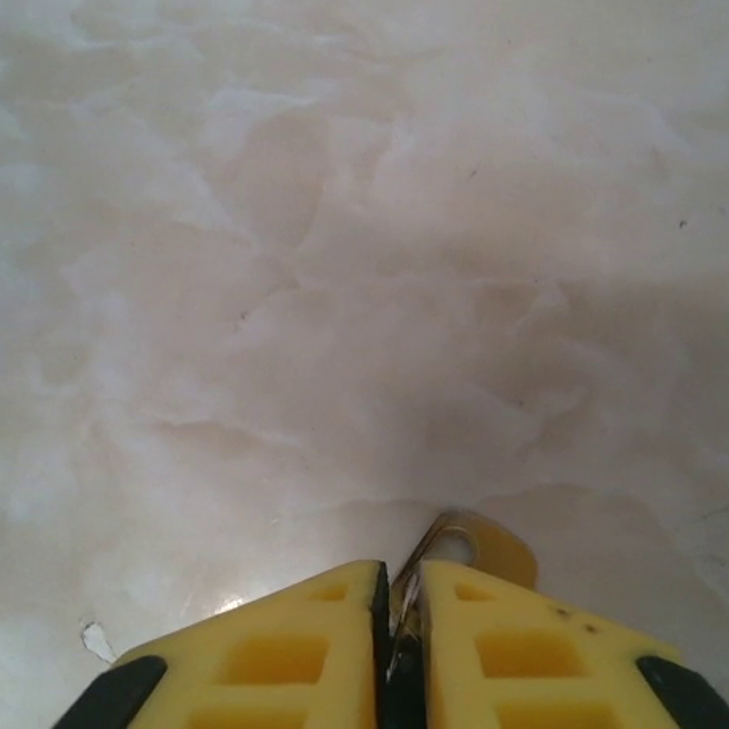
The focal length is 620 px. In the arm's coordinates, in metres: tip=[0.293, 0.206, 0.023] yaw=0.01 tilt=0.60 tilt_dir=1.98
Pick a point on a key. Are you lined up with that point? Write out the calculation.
Key: pixel (476, 547)
Going straight down, the gripper lands at: (422, 569)
Offset right in the image ≈ 0.009 m
Offset up in the image ≈ 0.004 m
Image right, in the arm's axes = (cos(yaw), sin(yaw)) = (cos(0.01), sin(0.01)) = (1.000, 0.010)
Image up, in the arm's axes = (-sin(yaw), cos(yaw)) = (-0.010, 1.000)
Move = offset right × image right + offset up × image up = 0.009 × (1.000, 0.010) + 0.004 × (-0.010, 1.000) = (0.009, 0.004) m
New position = tip + move = (0.293, 0.206) + (0.009, 0.004) = (0.302, 0.210) m
Length of the move = √(0.009² + 0.004²) = 0.010 m
Lined up (within 0.02 m)? 0.010 < 0.02, so yes
